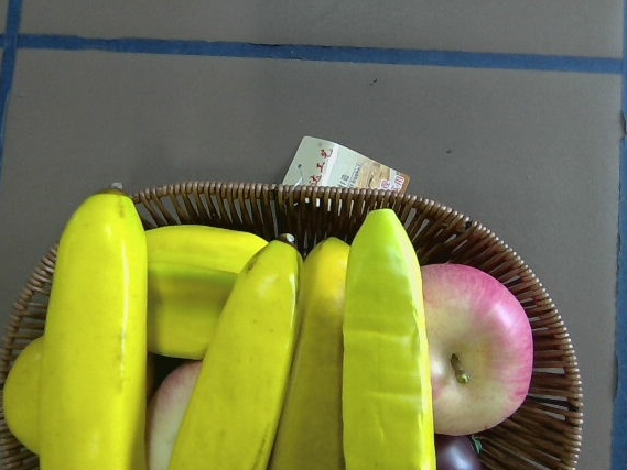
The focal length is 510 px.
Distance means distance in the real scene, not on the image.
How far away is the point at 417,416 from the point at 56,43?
32.1 centimetres

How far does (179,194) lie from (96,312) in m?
0.092

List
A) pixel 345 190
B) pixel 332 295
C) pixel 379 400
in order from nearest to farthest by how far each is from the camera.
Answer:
pixel 379 400, pixel 332 295, pixel 345 190

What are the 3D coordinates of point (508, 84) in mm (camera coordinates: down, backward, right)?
(-95, -320, 123)

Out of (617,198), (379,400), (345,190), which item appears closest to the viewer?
(379,400)

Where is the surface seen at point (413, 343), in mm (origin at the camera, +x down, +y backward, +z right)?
(42, -198, 39)

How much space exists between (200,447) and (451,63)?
0.263m

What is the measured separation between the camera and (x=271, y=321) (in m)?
0.218

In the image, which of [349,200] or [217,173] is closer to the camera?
[349,200]

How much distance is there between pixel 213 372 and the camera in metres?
0.213

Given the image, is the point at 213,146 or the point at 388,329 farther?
the point at 213,146

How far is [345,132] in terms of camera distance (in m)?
0.323

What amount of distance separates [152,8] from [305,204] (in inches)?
6.90

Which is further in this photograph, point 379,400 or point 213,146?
point 213,146

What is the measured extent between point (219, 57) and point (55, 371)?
0.216 metres

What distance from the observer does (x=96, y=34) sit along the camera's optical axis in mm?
336

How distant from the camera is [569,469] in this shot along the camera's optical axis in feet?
0.847

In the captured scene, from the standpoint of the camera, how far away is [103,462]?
8.01 inches

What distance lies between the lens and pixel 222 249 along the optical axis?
26.5 centimetres

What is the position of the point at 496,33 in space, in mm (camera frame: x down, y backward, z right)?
(-128, -322, 116)

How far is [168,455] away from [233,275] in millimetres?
88

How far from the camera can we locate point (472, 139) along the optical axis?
319 millimetres

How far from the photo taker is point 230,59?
33.0 cm
